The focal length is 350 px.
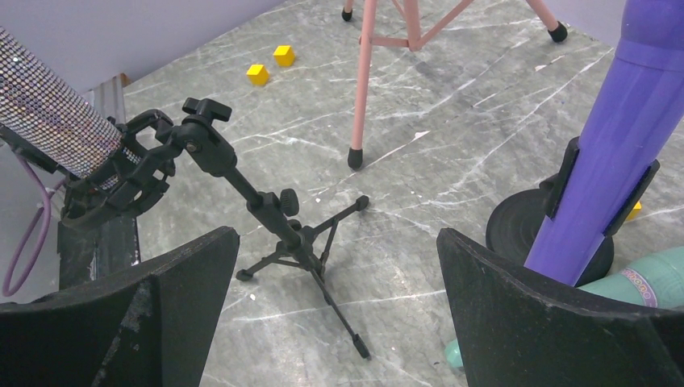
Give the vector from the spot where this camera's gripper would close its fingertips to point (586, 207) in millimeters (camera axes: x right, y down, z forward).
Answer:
(133, -10, 36)

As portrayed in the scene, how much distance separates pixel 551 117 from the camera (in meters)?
0.437

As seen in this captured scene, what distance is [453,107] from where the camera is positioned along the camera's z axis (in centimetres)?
48.4

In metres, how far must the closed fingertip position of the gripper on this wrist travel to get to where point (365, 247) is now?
0.263

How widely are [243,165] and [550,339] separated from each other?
1.653 ft

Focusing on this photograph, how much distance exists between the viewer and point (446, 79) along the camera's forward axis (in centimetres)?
51.6

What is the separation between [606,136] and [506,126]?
0.960 feet

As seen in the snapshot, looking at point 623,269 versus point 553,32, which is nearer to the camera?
point 623,269

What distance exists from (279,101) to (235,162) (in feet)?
1.249

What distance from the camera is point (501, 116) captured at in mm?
457

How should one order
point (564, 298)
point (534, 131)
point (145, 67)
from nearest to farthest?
point (564, 298)
point (534, 131)
point (145, 67)

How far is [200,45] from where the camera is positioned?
0.788 m

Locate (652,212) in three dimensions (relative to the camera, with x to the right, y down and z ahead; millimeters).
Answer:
(306, 21, 349)

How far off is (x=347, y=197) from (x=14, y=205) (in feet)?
1.982

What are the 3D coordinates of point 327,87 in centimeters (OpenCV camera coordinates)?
(-3.3, -17.1, 57.3)

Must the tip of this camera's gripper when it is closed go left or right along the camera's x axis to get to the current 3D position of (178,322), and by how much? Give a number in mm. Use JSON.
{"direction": "left", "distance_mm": 44}

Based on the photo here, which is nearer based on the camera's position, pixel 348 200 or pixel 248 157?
pixel 348 200

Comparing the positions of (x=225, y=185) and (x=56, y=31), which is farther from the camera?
(x=56, y=31)

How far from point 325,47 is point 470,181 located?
379mm

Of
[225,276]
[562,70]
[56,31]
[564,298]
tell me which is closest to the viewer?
[564,298]

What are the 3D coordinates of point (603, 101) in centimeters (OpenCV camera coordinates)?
(12.4, -4.4, 16.8)

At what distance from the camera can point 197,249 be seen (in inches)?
4.51

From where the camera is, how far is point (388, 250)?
39.8 centimetres

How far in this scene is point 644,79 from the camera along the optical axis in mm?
149

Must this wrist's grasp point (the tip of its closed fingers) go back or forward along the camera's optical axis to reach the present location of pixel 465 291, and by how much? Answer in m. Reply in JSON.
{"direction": "back", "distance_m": 0.035}

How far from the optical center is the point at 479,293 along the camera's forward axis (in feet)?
0.336

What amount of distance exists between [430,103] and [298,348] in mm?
361
